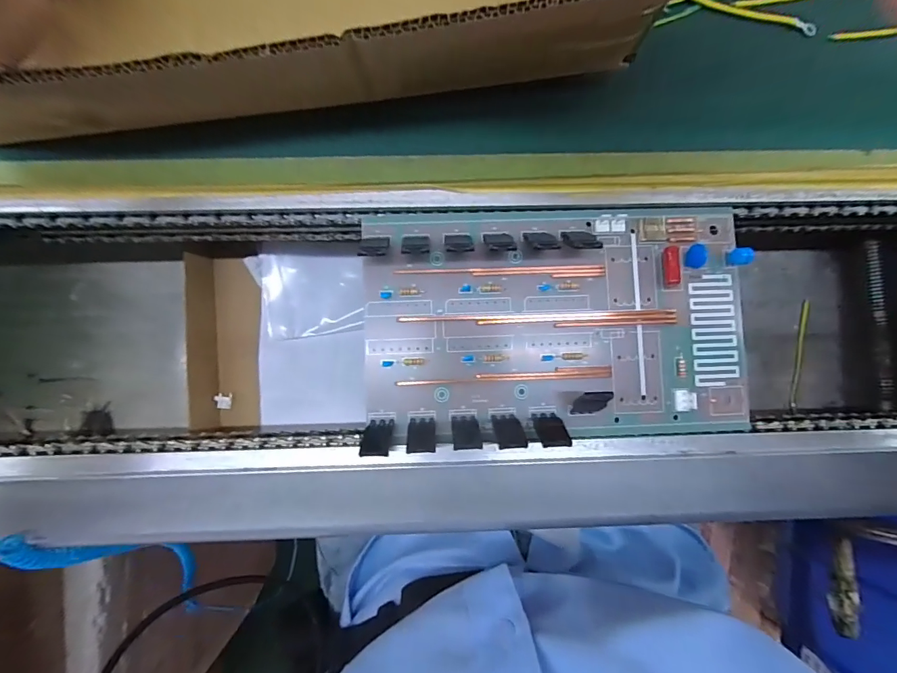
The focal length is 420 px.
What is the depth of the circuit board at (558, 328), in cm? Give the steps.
Endpoints: (365, 333), (742, 323)
Actual span ~ 21.2 cm
Span in the image = sqrt((742 - 365)**2 + (333 - 323)**2) = 377 px
Distance = focal length * actual span / span in the image = 420 * 21.2 / 377 = 23.6 cm
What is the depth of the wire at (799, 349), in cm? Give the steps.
Endpoints: (806, 299), (791, 412)
Actual span ~ 9.6 cm
Span in the image = sqrt((806 - 791)**2 + (412 - 299)**2) = 114 px
Distance = focal length * actual span / span in the image = 420 * 9.6 / 114 = 35.4 cm
